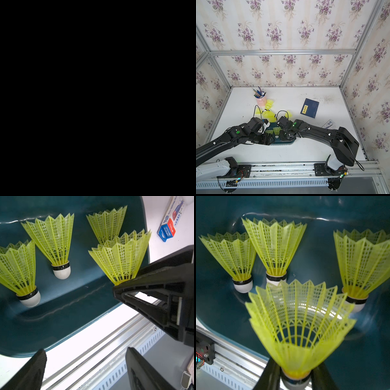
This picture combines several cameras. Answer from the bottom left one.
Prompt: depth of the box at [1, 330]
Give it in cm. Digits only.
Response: 12.0

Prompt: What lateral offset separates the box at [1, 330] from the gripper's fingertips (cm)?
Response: left 9.6

